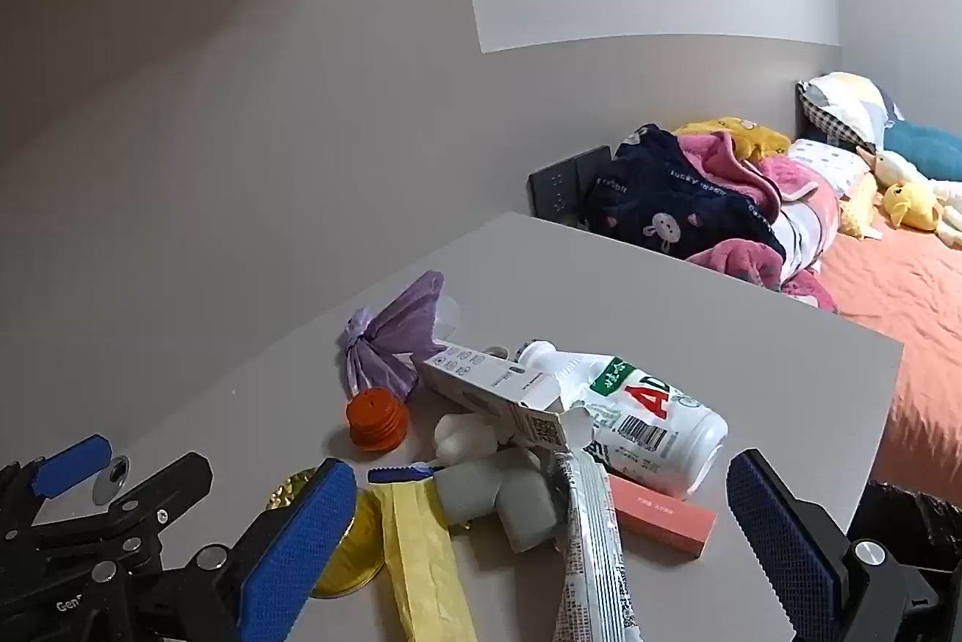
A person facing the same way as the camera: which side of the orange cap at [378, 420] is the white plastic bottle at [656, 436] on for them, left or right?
right
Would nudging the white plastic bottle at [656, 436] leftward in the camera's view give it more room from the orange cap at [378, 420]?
no
